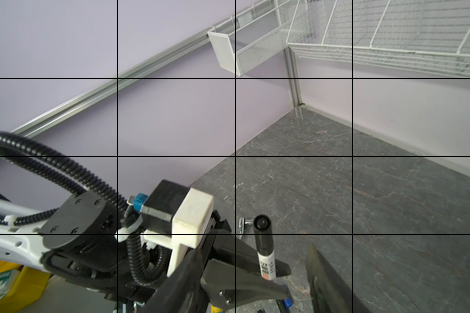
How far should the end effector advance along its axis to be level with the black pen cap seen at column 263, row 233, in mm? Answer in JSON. {"estimate_mm": 27}
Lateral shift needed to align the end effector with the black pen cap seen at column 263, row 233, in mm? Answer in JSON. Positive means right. {"right_mm": 8}
